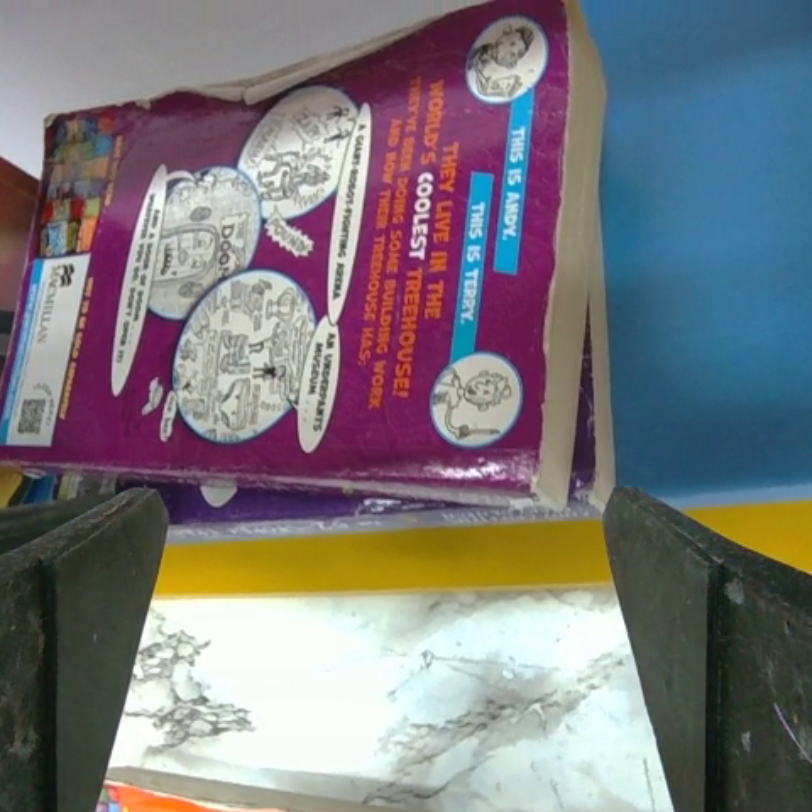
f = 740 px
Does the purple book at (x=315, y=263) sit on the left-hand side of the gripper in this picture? yes
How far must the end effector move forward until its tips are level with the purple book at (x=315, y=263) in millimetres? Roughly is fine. about 80 millimeters
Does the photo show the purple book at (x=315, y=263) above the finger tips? yes
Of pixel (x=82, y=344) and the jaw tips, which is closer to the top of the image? pixel (x=82, y=344)
